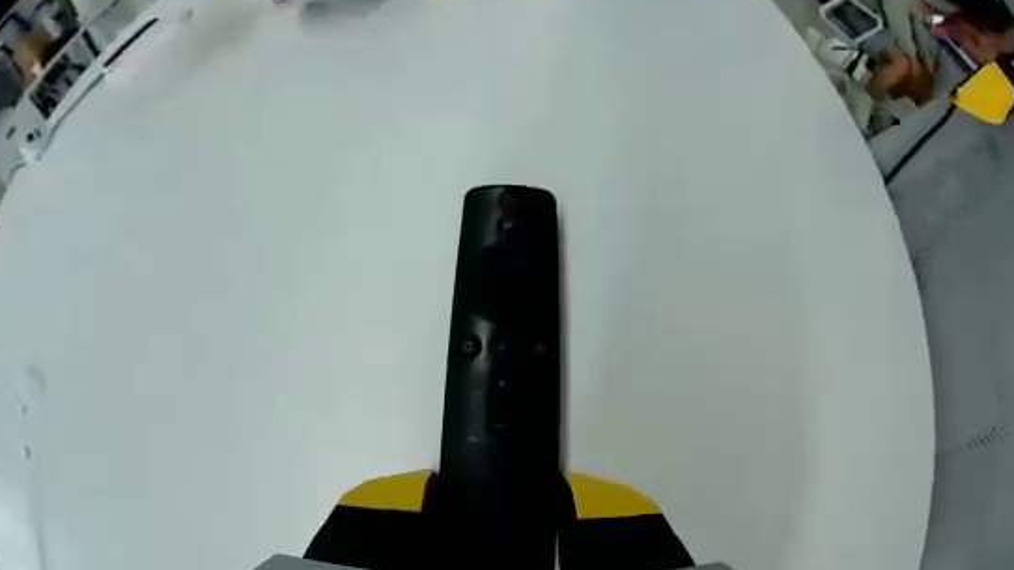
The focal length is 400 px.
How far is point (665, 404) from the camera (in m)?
0.132
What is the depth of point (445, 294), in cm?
15.0
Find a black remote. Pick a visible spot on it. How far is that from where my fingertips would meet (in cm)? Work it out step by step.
Where the fingertips would meet: at (495, 430), depth ≈ 12.4 cm
Black remote: at (495, 486), depth ≈ 10.2 cm
Forward = object depth - fingertip depth = 10.2 - 12.4 = -2.2 cm
Right of the fingertips ≈ 0.0 cm
Down from the fingertips ≈ 0.9 cm
Distance = sqrt(forward^2 + right^2 + down^2) = sqrt((-2.2)^2 + 0.0^2 + 0.9^2) = 2.4 cm
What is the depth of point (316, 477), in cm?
11.9
